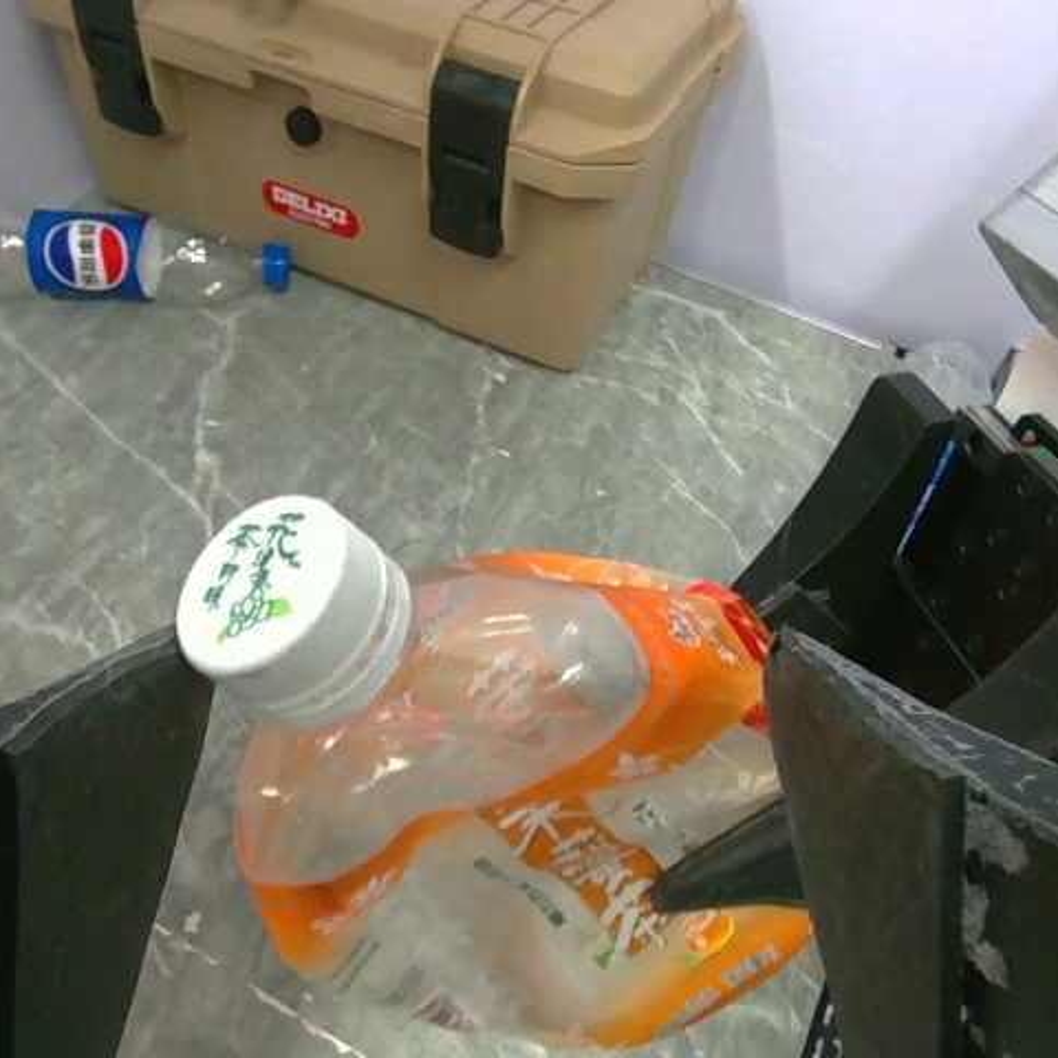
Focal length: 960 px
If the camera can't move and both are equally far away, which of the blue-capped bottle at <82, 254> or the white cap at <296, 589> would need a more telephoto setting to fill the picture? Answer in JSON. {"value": "the white cap"}
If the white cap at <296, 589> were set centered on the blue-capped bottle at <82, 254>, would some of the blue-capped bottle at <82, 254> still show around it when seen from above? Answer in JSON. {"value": "yes"}
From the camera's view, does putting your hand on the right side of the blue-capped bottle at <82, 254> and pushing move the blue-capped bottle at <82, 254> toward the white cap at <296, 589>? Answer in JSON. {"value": "no"}
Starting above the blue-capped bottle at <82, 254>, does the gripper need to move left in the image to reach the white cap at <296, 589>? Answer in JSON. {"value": "no"}
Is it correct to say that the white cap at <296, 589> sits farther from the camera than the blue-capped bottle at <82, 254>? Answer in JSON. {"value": "no"}
